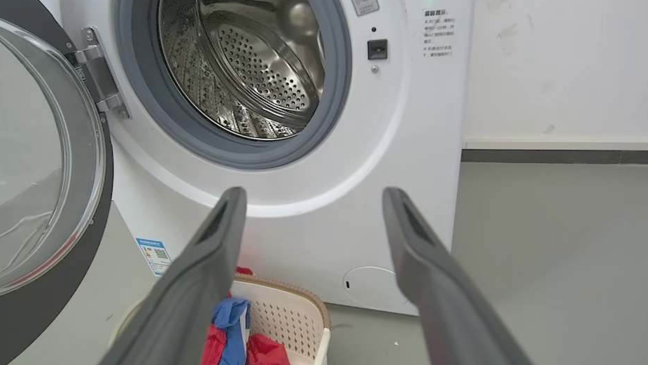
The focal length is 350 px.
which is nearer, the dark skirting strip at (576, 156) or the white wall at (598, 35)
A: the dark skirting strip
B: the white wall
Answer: B
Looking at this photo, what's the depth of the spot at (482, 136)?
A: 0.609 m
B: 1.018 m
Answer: B
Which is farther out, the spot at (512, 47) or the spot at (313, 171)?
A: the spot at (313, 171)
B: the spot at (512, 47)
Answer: B
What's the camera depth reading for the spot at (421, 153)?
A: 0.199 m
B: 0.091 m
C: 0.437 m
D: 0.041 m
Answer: C
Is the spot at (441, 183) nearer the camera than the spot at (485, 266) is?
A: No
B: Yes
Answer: B
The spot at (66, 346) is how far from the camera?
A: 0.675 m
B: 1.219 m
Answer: A
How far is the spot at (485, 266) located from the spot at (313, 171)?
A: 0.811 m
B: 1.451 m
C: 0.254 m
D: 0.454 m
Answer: D
